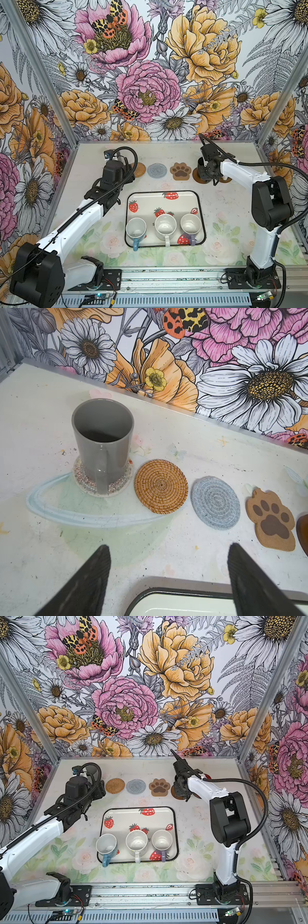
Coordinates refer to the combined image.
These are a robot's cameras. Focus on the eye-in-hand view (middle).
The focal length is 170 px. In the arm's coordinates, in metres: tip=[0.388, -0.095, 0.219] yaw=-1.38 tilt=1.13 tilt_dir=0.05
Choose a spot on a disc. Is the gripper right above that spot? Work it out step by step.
Disc: pixel (307, 548)
Going straight down, the gripper lands at: (128, 581)
Offset right in the image ≈ 0.358 m
Offset up in the image ≈ 0.054 m
Image right, in the arm's axes = (cos(yaw), sin(yaw)) = (cos(-1.38), sin(-1.38)) = (0.190, -0.982)
Image up, in the arm's axes = (-sin(yaw), cos(yaw)) = (0.982, 0.190)
Move = offset right × image right + offset up × image up = 0.358 × (0.190, -0.982) + 0.054 × (0.982, 0.190) = (0.121, -0.341) m
New position = tip + move = (0.388, -0.095) + (0.121, -0.341) = (0.509, -0.436) m
Length of the move = √(0.121² + (-0.341)²) = 0.362 m
Lined up (within 0.02 m)? 0.362 ≥ 0.02, so no
